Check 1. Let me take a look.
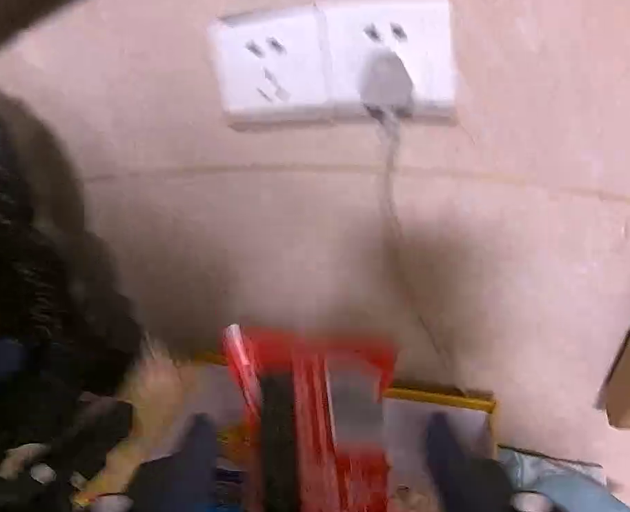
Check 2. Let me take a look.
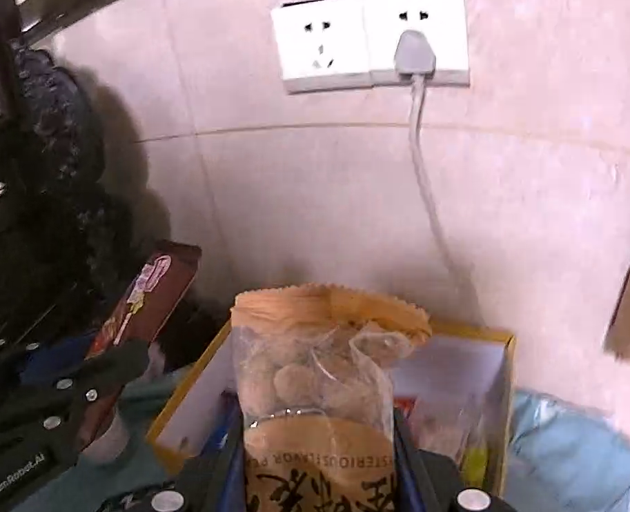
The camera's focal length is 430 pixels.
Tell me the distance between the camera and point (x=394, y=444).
The image puts point (x=394, y=444) at a depth of 90 millimetres.
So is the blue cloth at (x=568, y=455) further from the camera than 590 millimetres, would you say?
No
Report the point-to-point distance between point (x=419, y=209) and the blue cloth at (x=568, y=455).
The straight-line distance between point (x=419, y=209) and the blue cloth at (x=568, y=455) is 314 millimetres.
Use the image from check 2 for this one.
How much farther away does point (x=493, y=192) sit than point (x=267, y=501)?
Seen from the camera, point (x=493, y=192) lies further off than point (x=267, y=501) by about 273 millimetres.
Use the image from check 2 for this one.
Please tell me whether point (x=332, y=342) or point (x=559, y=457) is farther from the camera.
Comparing point (x=332, y=342) with point (x=559, y=457), the object at greater depth is point (x=559, y=457).
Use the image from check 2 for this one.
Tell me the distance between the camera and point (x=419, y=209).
Point (x=419, y=209) has a depth from the camera of 401 millimetres.
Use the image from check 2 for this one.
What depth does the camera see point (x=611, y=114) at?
Judging by eye, point (x=611, y=114) is 274 millimetres from the camera.
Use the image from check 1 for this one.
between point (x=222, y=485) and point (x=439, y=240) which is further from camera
Between point (x=222, y=485) and point (x=439, y=240), the object deeper in the scene is point (x=222, y=485).
